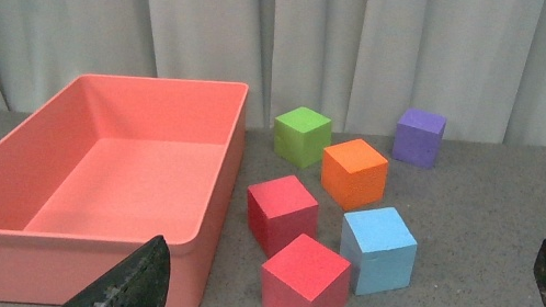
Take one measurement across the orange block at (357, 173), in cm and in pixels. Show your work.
Actual size ~ 9.5 cm
Edges: (321, 183), (389, 165)
Apparent size = sqrt((389 - 321)**2 + (183 - 165)**2) = 70 px
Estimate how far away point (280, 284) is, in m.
0.389
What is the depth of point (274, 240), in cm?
47.2
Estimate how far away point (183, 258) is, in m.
0.365
